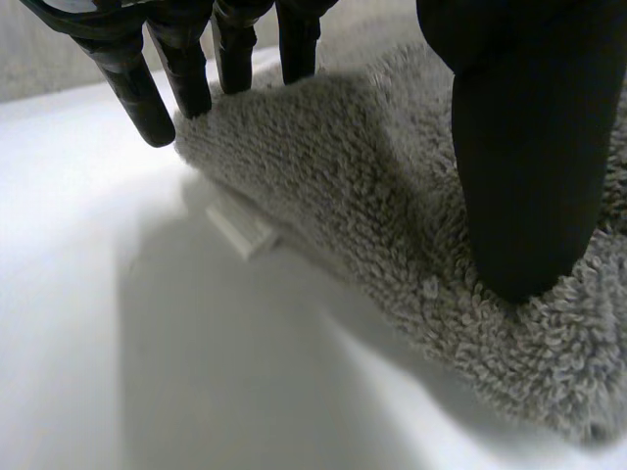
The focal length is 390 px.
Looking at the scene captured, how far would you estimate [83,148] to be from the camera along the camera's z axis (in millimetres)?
412

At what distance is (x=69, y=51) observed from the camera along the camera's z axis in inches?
20.71

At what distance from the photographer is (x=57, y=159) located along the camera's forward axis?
395 millimetres

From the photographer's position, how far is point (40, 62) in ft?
1.701

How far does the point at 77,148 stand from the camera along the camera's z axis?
0.412 m

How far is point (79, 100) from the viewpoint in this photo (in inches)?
20.04

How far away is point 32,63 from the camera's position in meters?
0.516

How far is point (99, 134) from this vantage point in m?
0.434
